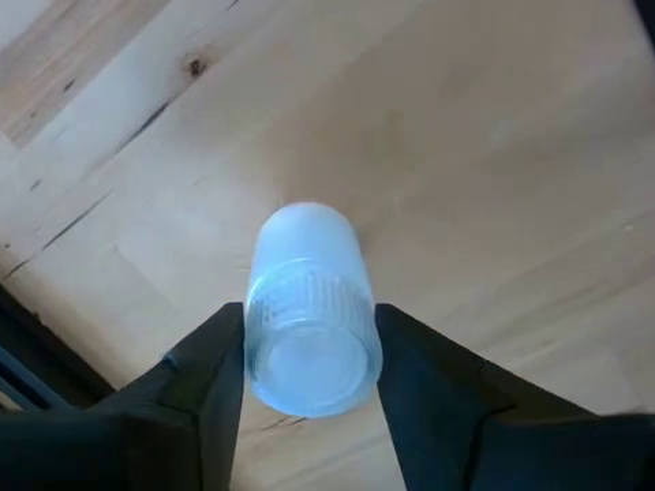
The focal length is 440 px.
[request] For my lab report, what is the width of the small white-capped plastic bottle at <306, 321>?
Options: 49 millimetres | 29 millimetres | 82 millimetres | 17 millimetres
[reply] 29 millimetres
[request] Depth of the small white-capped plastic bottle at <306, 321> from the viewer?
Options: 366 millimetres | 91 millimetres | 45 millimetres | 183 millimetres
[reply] 91 millimetres
